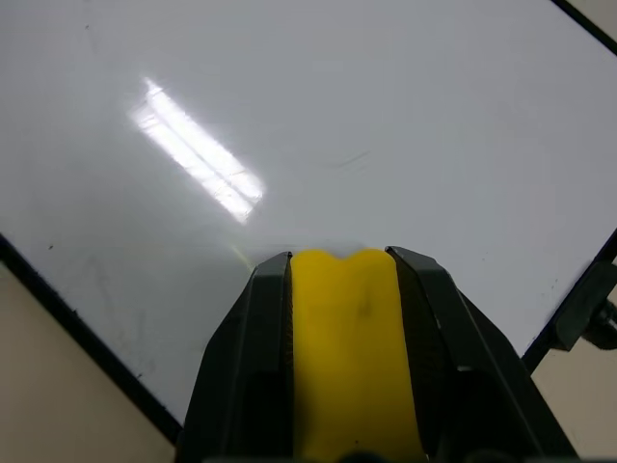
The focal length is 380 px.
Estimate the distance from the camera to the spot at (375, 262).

Roughly 9.2 cm.

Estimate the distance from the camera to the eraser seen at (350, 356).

Roughly 7.8 cm.

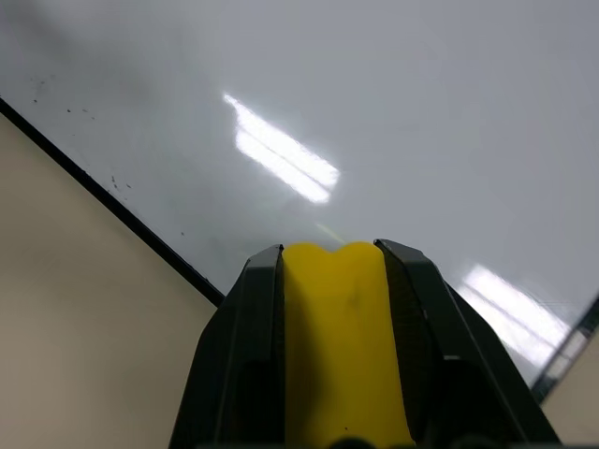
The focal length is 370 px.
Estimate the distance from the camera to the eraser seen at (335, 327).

Roughly 8.4 cm.

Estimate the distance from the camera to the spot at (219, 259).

Roughly 13.5 cm.

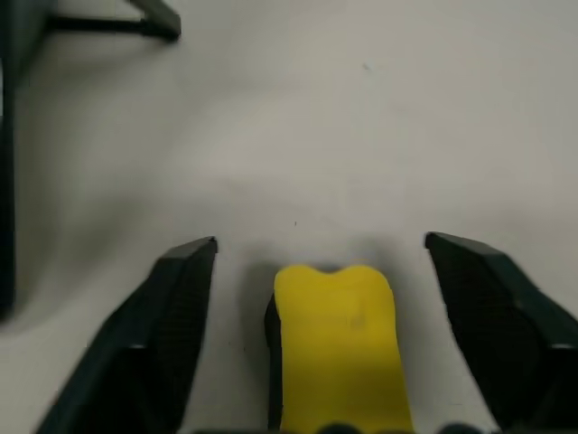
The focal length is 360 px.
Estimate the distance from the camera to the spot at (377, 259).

Roughly 13.1 cm.

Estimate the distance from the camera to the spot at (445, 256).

Roughly 9.6 cm.

